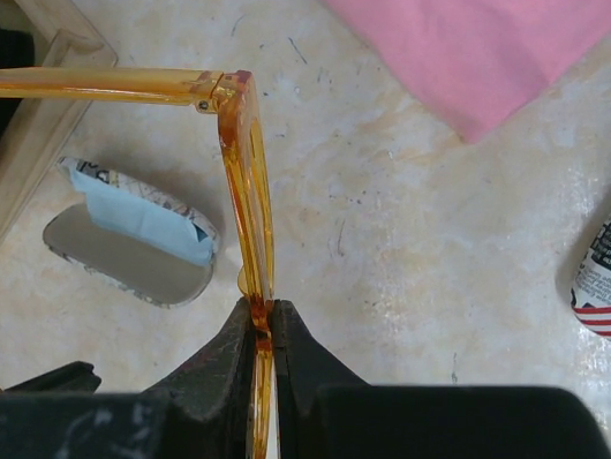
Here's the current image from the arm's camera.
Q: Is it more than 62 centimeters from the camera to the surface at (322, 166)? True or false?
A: False
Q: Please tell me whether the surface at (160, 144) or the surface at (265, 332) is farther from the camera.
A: The surface at (160, 144)
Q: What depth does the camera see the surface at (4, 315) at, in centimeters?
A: Approx. 47.8 centimeters
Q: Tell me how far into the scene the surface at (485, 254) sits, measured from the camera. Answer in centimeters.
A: Approx. 30.5 centimeters
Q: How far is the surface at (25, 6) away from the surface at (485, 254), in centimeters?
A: Approx. 39.5 centimeters
